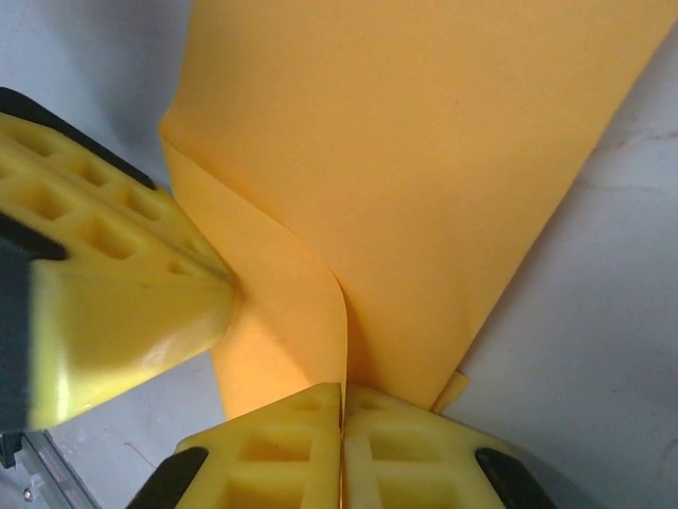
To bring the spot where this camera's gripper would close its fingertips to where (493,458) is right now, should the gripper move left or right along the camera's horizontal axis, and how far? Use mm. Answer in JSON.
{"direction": "right", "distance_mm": 22}

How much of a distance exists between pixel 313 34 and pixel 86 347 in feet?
0.235

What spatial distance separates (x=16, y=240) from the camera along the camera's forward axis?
0.203 feet

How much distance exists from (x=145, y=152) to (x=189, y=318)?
0.066 metres

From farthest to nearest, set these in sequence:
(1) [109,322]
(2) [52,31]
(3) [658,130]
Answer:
1. (2) [52,31]
2. (1) [109,322]
3. (3) [658,130]

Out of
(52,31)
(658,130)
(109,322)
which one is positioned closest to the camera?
(658,130)

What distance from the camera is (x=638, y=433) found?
60 mm

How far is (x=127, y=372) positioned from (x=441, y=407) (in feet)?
0.200

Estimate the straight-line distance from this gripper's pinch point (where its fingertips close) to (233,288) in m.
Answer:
0.036

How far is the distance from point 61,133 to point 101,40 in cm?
5.3

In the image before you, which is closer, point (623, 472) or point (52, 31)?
point (623, 472)

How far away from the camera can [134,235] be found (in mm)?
83

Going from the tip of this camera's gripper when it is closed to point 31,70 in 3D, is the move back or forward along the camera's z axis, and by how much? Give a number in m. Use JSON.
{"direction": "forward", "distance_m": 0.074}

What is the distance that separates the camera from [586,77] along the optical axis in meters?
0.056

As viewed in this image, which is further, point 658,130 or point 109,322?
point 109,322

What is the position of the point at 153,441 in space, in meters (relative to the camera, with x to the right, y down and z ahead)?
(-0.072, 0.074, 0.163)

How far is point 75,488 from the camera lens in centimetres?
23.9

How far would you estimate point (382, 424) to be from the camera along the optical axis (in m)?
0.071

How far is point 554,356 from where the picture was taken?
0.066 metres

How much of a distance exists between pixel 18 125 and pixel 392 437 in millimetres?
99

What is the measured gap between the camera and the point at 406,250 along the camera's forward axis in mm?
77

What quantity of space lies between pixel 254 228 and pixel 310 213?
0.015 m

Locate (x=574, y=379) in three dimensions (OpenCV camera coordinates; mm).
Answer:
(37, 19, 64)

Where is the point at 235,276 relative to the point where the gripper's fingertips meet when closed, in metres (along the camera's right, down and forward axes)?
(-0.025, -0.029, 0.004)

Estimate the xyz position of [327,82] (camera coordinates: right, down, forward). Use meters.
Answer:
(-0.002, -0.034, 0.081)

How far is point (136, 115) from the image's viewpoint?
4.97 inches
